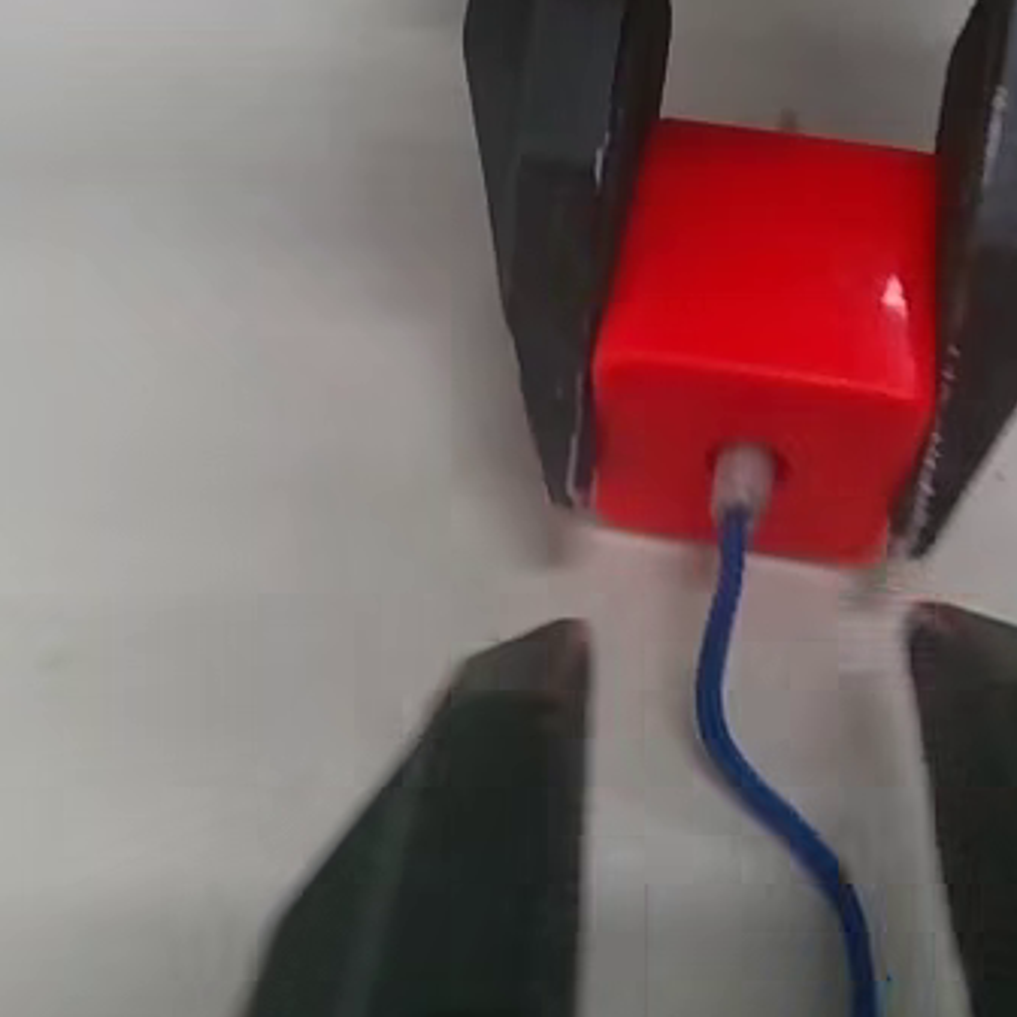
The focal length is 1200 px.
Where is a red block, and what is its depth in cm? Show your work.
Location: (770, 319)
Edge pixels: (605, 319), (932, 364)
Size in pixels = √((932 - 605)² + (364 - 319)²) = 330 px
Physical size ≈ 2.7 cm
Depth = focal length · physical size / size in pixels = 1200 · 2.7 / 330 = 9.8 cm
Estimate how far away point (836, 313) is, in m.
0.099
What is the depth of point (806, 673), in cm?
11.3
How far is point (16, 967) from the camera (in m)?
0.098
